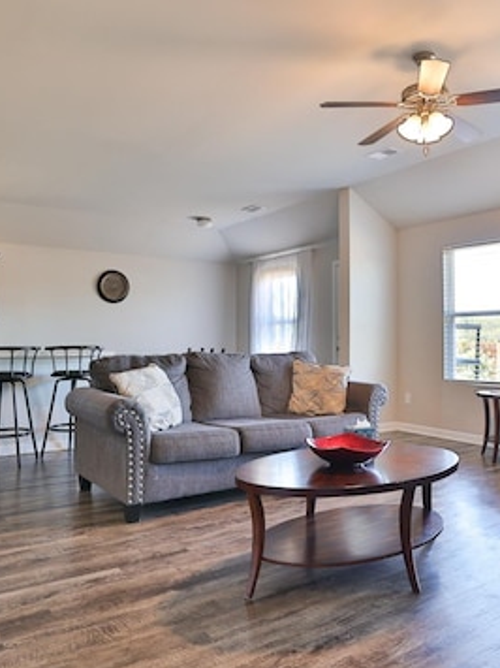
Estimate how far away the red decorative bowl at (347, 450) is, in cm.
262.1
